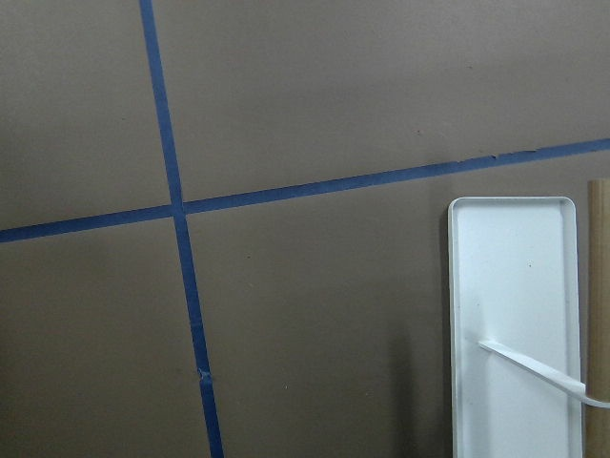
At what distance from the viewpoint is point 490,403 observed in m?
0.364

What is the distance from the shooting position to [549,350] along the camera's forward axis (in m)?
0.369

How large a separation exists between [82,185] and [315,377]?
24.0 centimetres

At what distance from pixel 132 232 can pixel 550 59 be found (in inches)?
14.91

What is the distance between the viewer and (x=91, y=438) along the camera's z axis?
0.344m

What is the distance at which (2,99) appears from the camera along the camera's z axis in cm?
34.8

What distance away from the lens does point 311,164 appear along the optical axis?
363 millimetres

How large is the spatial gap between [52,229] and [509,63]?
15.69 inches

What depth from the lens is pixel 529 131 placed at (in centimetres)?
37.6

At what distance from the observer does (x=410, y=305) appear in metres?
0.364

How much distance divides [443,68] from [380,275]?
0.182 m

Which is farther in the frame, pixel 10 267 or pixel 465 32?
pixel 465 32

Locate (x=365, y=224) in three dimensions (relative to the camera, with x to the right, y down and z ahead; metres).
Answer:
(0.049, -0.006, 0.364)

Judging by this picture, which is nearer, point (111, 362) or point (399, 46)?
point (111, 362)

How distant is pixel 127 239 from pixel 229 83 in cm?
14.9

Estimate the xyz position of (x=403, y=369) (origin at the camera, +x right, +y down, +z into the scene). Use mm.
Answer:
(80, 113, 362)

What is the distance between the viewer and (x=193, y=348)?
352mm

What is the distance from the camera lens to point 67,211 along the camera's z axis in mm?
348

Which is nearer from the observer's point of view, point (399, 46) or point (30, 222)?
point (30, 222)

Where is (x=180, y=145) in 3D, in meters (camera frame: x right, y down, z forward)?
(-0.100, -0.069, 0.356)

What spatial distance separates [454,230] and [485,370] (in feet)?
0.388
